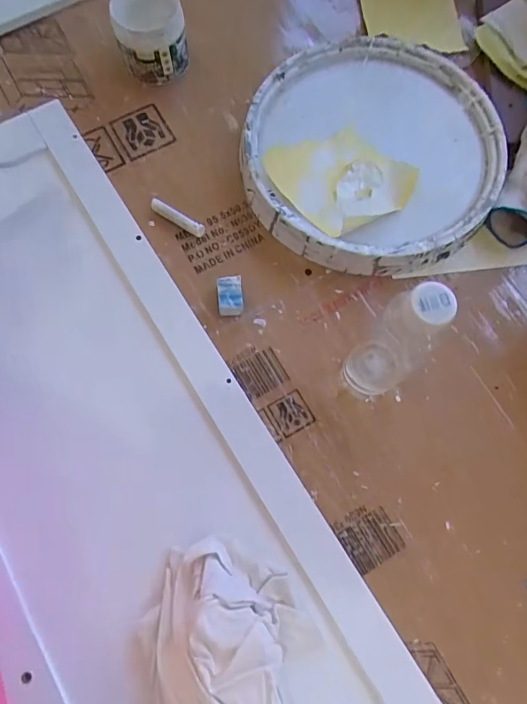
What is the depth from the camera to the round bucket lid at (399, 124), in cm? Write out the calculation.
Edges: (239, 156), (508, 156)
True span parallel to the image plane ≈ 30.0 cm
Span in pixels = 508 - 239 = 269 px
Focal length ≈ 470 px
Depth = focal length * true span / span in pixels = 470 * 30.0 / 269 = 52.4 cm
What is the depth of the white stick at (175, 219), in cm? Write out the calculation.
Edges: (151, 202), (204, 234)
True span parallel to the image plane ≈ 6.9 cm
Span in pixels = sqrt((204 - 151)^2 + (234 - 202)^2) = 62 px
Depth = focal length * true span / span in pixels = 470 * 6.9 / 62 = 52.3 cm
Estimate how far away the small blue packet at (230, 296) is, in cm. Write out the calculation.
Edges: (228, 276), (232, 316)
True span parallel to the image plane ≈ 4.2 cm
Span in pixels = sqrt((232 - 228)^2 + (316 - 276)^2) = 40 px
Depth = focal length * true span / span in pixels = 470 * 4.2 / 40 = 49.4 cm
